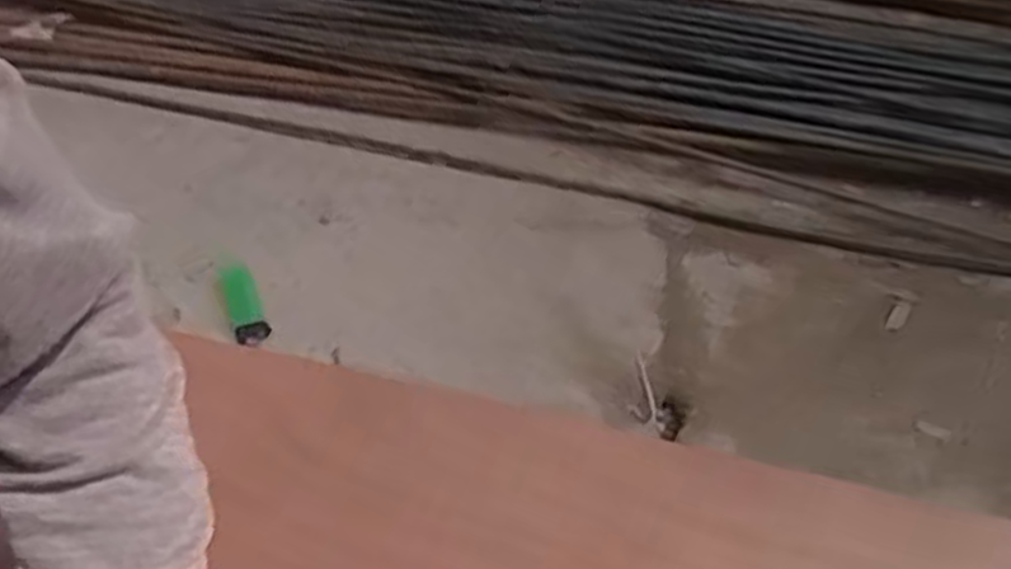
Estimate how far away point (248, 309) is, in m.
0.710
